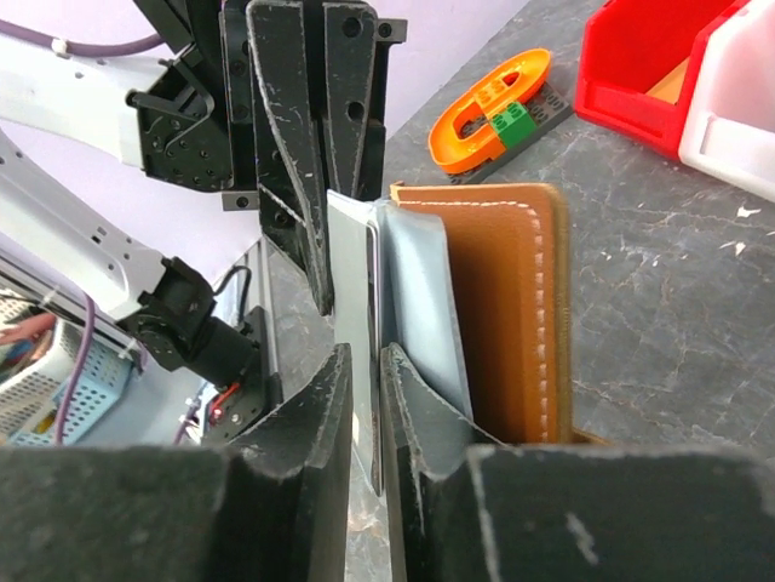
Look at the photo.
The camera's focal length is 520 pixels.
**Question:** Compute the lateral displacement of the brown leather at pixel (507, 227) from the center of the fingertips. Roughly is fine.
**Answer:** Right by 33 millimetres.

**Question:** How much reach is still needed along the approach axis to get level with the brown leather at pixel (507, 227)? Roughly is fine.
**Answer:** Approx. 5 millimetres.

